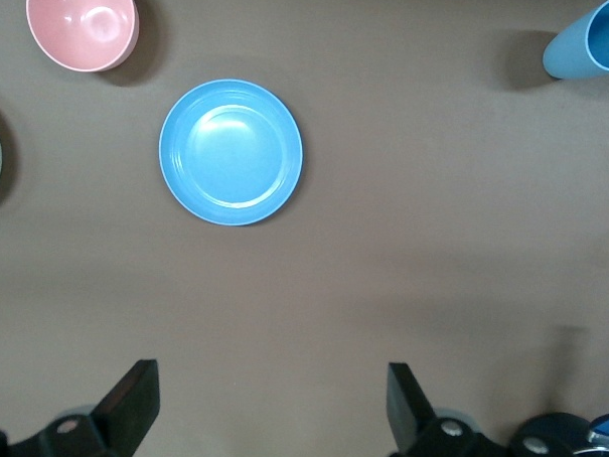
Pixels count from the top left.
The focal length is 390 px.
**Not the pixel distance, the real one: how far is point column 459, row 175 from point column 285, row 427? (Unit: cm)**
Roughly 48.0 cm.

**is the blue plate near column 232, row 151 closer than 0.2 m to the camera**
No.

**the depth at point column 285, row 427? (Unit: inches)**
Depth: 25.0 in.

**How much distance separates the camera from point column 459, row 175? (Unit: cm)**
The depth is 55.3 cm.

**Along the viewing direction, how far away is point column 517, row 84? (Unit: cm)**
About 52.9 cm from the camera.

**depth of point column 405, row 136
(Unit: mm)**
The depth is 545 mm.

